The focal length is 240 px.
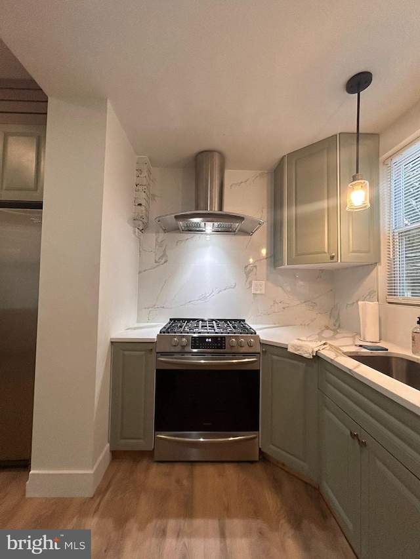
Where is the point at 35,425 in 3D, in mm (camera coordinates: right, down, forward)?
(-1042, 872, 1455)

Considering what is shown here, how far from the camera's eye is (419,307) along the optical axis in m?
1.49

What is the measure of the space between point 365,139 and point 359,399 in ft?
6.09

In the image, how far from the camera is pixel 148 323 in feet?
7.78

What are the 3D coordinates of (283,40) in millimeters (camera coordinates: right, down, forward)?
(349, -1138, 1163)

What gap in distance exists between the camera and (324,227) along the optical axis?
74.6 inches

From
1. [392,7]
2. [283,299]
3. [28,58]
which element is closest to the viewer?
[392,7]

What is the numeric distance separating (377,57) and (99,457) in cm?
276

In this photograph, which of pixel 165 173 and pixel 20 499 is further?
pixel 165 173

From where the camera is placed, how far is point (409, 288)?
1.61 meters

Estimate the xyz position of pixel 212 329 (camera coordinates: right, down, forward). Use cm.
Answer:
(2, 39, 189)

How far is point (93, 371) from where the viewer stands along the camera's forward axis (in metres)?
1.49

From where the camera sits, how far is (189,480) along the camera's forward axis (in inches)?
62.1

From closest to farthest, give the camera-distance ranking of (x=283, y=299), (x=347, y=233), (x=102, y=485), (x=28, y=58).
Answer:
(x=28, y=58), (x=102, y=485), (x=347, y=233), (x=283, y=299)

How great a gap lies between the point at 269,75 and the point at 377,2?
1.64ft

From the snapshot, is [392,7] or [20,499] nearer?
[392,7]

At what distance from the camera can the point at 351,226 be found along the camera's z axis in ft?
5.99

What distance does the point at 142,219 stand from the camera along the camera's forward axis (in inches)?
85.7

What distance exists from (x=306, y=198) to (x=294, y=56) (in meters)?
0.97

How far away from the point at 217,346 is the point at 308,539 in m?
1.06

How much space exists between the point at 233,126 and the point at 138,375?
1.94 metres

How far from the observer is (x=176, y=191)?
2.48m

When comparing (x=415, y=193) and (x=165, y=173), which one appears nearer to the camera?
(x=415, y=193)
